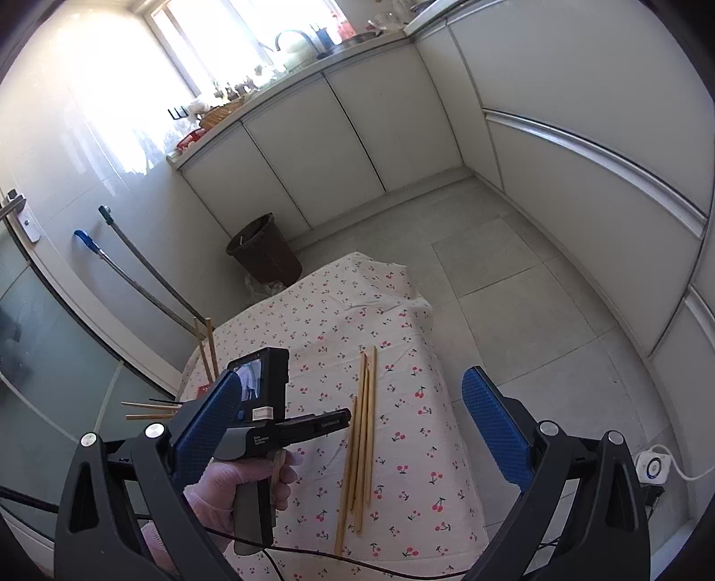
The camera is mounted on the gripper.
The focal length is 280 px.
the surface at (117, 274) camera range ... 0.63 metres.
depth reading for the surface at (474, 150) ... 0.90 metres.
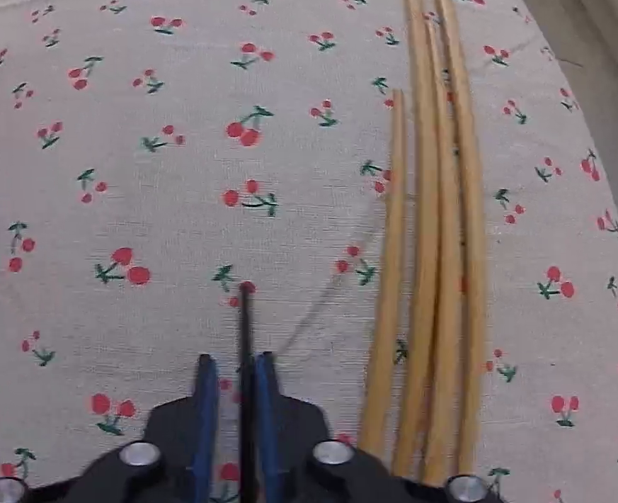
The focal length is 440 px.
the surface at (158, 294) camera range ... 0.13 metres.
depth reading for the surface at (464, 156) ... 0.15 metres.
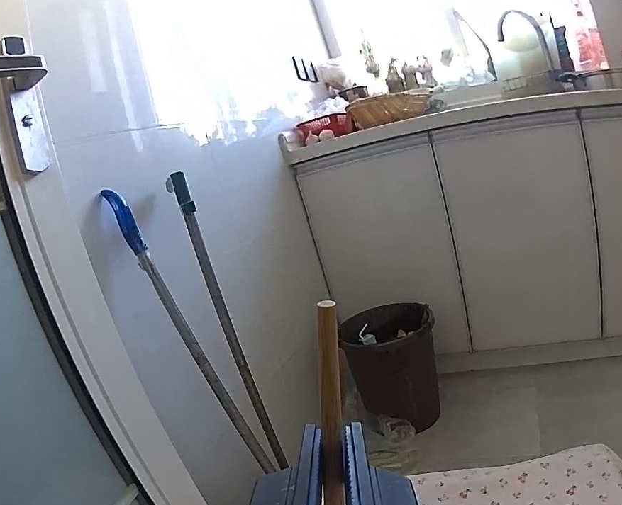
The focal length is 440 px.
the surface at (448, 337) camera range ... 1.23 metres.
depth reading for the surface at (577, 366) ... 1.10 metres.
